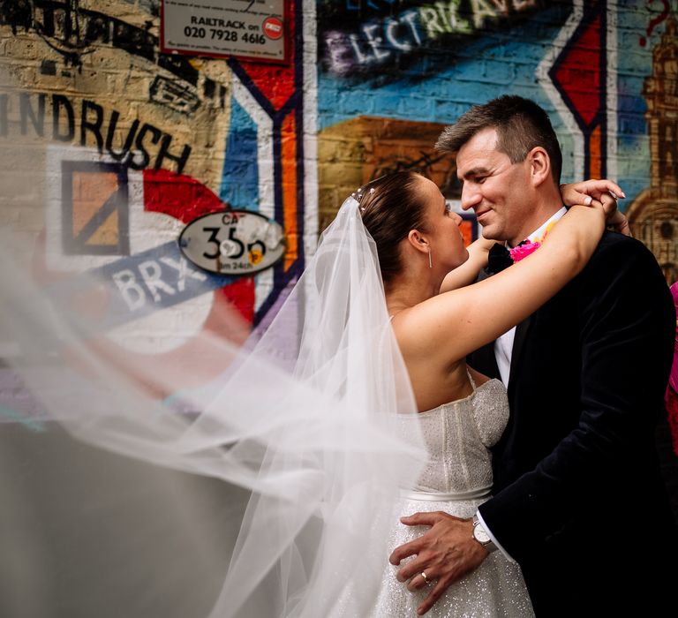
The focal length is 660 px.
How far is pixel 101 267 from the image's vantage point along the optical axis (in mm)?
3094

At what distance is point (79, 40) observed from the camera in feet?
10.0

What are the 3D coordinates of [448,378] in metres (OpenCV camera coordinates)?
(0.26, 0.17, 1.57)

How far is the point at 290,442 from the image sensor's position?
1625 mm

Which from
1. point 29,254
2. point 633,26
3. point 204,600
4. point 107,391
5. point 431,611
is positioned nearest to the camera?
point 431,611

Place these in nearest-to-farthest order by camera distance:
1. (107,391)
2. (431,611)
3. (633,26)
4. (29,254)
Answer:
1. (431,611)
2. (107,391)
3. (29,254)
4. (633,26)

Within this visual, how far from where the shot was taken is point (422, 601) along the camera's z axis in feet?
4.85

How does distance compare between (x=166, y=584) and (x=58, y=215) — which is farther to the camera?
(x=58, y=215)

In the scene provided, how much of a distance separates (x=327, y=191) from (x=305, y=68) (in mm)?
644

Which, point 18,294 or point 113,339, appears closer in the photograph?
point 18,294

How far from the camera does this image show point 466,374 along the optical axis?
64.6 inches

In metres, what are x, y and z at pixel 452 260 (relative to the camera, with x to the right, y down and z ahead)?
(0.30, -0.13, 1.72)

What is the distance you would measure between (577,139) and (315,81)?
1.59 metres

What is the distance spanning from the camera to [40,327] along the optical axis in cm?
226

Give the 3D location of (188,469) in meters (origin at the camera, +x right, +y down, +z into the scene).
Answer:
(-0.56, 0.59, 2.43)

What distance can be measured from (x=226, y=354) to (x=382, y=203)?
5.94ft

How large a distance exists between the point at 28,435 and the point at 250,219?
1.44 m

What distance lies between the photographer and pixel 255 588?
158cm

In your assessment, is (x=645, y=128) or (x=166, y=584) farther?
(x=645, y=128)

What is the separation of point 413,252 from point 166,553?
1.45m

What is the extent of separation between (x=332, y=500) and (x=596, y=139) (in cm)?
314

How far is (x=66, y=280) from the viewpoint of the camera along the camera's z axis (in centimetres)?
306

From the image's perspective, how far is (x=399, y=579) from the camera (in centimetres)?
146
